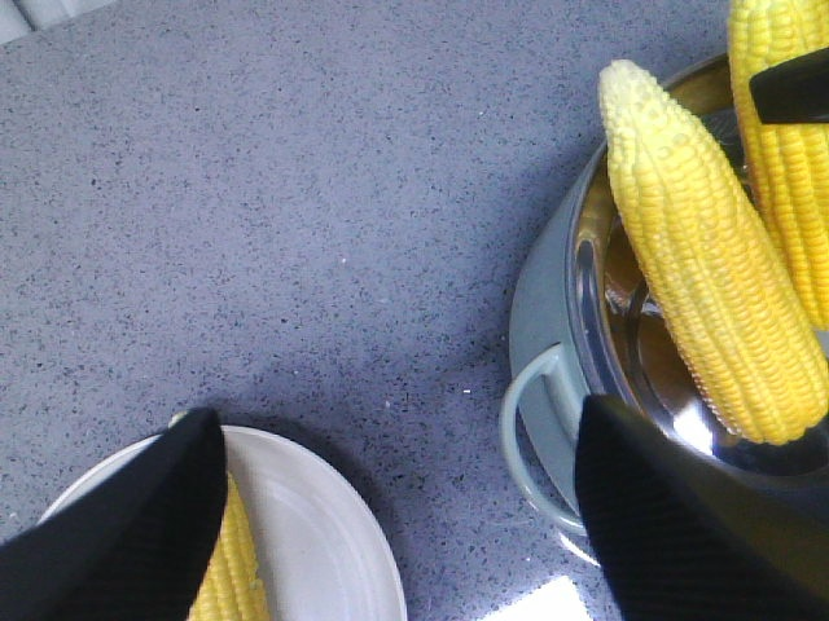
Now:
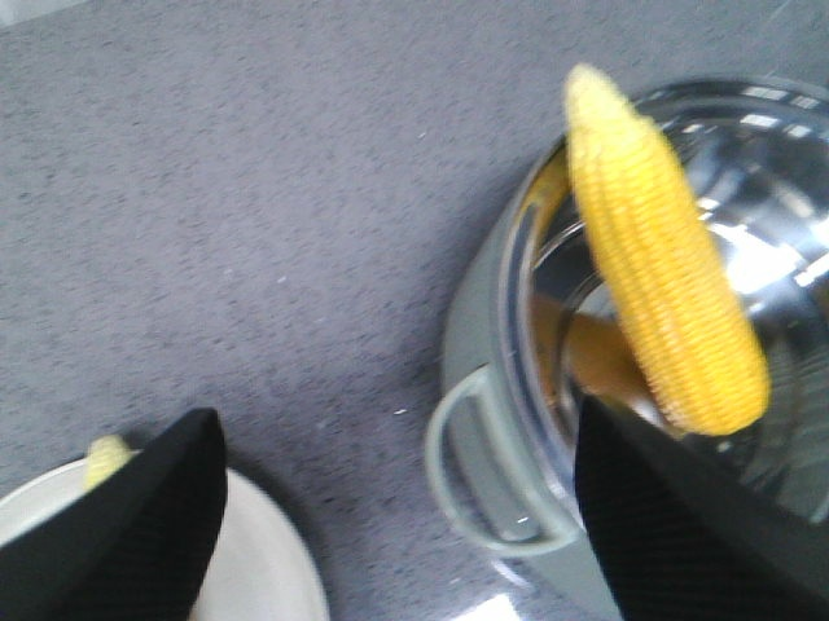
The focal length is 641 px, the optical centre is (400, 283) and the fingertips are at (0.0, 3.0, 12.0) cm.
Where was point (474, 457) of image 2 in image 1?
[549, 436]
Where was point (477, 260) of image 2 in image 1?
[544, 239]
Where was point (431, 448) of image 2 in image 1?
[506, 429]
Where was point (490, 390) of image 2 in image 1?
[564, 368]
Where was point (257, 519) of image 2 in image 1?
[327, 494]
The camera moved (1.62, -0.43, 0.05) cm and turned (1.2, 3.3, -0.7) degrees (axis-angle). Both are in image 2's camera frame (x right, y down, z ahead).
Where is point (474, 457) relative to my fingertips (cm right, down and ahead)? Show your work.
Match in image 1: (549, 436)
Lens distortion: small
Without the rotation = (549, 436) rotated by (-1.2, -3.3, 0.7) degrees = (509, 450)
Disparity in x = 509 - 474 = 35 px
Pixels from centre = 509 - 400 = 109 px
Depth = (focal length * move right - pixels from centre * move ahead) / disparity = (641 * 1.62 - 109 * 0.05) / 35 = (1038.42 - 5.45) / 35 = 1032.97 / 35 = 29.5 cm
Right of the camera = (x - centre x) * depth / focal length = (474 - 400) * 29.5 / 641 = 3.4 cm
Down from the camera = (y - centre y) * depth / focal length = (457 - 283) * 29.5 / 641 = 8.0 cm
Offset = (right, down, depth) - fingertips = (3.4, 8.0, 29.5) - (0.0, 3.0, 12.0) = (3.4, 5.0, 17.5) cm
Between the fingers? no
